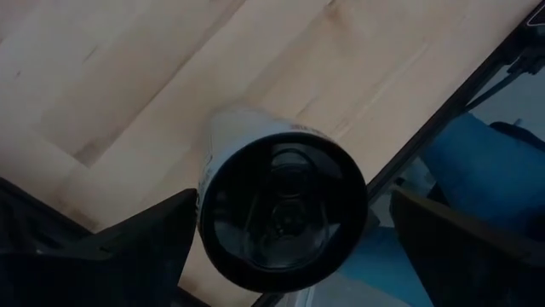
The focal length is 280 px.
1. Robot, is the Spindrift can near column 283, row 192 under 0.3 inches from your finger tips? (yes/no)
no
